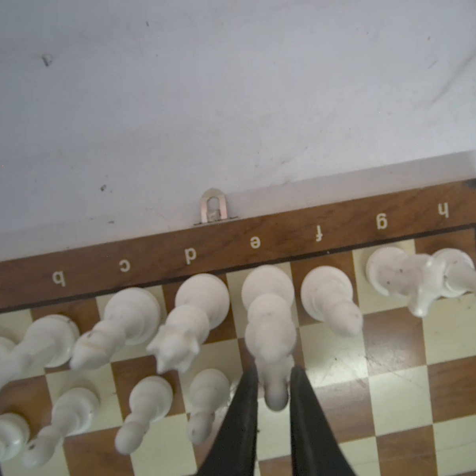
(1) Give the distance from the end effector fingertips to the white pawn @ (275, 396).
Solution: The white pawn @ (275, 396) is 0.9 cm away.
